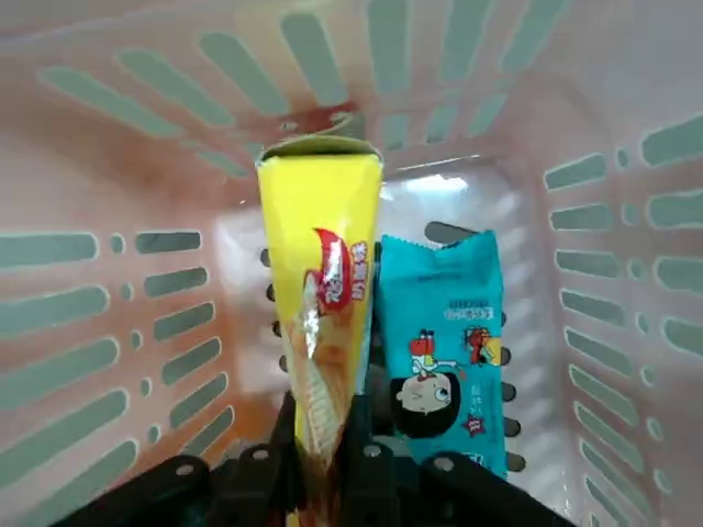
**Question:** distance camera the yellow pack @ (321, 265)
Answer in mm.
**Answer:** 108 millimetres.

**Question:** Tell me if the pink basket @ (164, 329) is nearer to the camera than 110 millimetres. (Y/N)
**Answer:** N.

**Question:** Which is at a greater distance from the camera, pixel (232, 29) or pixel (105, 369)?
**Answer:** Pixel (105, 369).

